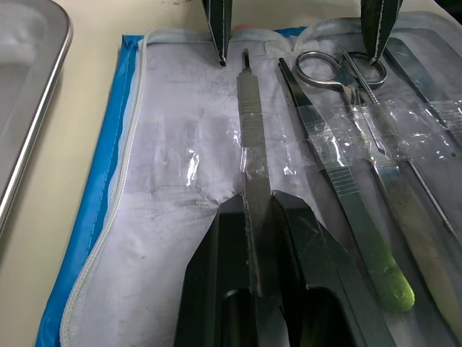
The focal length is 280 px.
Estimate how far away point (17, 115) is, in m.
0.11
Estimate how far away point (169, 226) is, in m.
0.10
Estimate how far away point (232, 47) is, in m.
0.15
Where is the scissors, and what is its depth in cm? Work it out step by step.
Location: (347, 83)
Opposite edges: (304, 52), (375, 88)
Span in the image = √((375 - 304)² + (88 - 52)²) = 80 px
Real span ≈ 3.9 cm
Depth = focal length × real span / span in the image = 280 × 3.9 / 80 = 13.7 cm
